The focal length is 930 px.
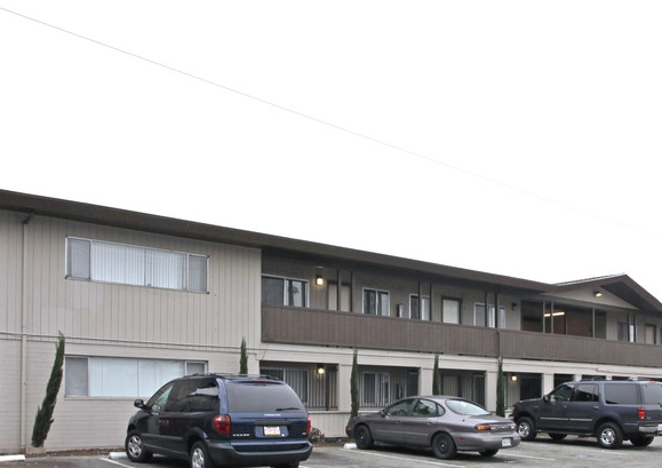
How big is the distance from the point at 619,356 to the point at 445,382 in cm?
1036

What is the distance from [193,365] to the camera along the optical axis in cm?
2267

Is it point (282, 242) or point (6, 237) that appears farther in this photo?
point (282, 242)

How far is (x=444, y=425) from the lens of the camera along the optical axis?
20.9 m

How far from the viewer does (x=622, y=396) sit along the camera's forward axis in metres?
25.7

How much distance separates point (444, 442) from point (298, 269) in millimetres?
8065

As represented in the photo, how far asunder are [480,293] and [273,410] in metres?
19.4

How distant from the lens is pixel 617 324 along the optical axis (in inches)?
1711

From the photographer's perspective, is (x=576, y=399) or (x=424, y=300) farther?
(x=424, y=300)

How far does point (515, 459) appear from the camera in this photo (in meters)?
21.5

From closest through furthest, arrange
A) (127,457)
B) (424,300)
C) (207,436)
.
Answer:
1. (207,436)
2. (127,457)
3. (424,300)

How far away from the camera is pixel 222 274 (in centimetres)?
2346

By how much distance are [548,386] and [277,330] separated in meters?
14.7

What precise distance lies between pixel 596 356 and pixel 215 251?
20.0 m

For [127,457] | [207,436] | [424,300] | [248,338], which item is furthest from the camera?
[424,300]

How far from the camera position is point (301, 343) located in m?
25.3

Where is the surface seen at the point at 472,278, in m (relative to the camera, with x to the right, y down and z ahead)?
(4.79, 1.51, 31.25)

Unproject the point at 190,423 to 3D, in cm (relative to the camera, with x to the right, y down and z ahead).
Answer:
(-239, 324, 1607)

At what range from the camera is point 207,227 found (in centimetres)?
2229

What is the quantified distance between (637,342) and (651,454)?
1770 centimetres

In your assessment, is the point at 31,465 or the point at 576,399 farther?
the point at 576,399

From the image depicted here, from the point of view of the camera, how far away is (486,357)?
104 feet

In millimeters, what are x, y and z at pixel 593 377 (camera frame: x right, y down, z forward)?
(10555, 5744, 36909)
